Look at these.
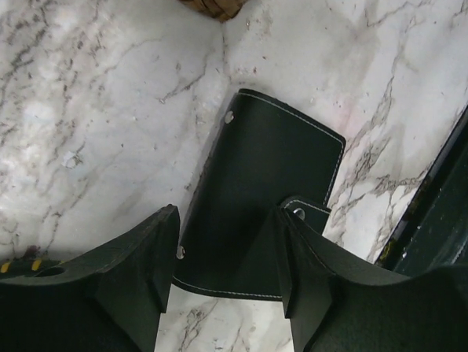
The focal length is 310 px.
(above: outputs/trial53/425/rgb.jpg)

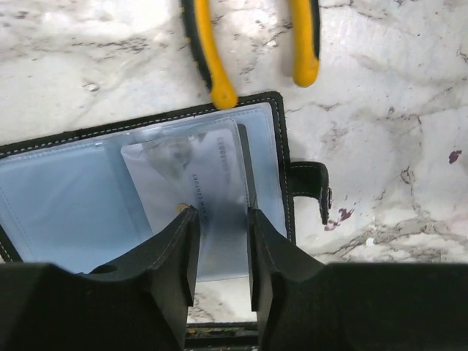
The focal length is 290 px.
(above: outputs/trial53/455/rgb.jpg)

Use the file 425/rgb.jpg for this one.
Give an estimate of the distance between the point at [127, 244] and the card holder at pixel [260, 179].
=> Roughly 8.0 cm.
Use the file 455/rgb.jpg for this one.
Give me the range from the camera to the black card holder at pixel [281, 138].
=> Approximately 15.4 cm.
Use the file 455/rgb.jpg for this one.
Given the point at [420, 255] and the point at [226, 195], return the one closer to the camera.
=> The point at [226, 195], I think.
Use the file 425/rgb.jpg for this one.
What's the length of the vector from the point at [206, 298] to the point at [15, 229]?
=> Approximately 10.4 cm.
